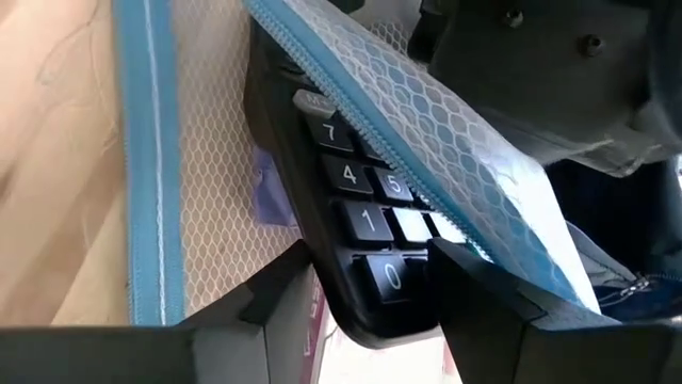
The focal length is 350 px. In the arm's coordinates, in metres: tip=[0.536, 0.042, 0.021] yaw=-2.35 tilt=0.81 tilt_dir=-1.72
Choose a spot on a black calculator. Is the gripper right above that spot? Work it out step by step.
Black calculator: at (362, 203)
Where the gripper would land: (375, 252)
Offset right in the image ≈ -0.009 m
Offset up in the image ≈ 0.015 m
Image right, in the arm's axes = (cos(yaw), sin(yaw)) = (cos(-2.35), sin(-2.35)) = (-0.703, -0.711)
Image up, in the arm's axes = (-sin(yaw), cos(yaw)) = (0.711, -0.703)
Move = offset right × image right + offset up × image up = -0.009 × (-0.703, -0.711) + 0.015 × (0.711, -0.703) = (0.017, -0.004) m
Target = tip + move = (0.536, 0.042) + (0.017, -0.004) = (0.553, 0.038) m
Length of the move = √(0.017² + (-0.004)²) = 0.017 m
Lined up (within 0.02 m)? 0.017 < 0.02, so yes
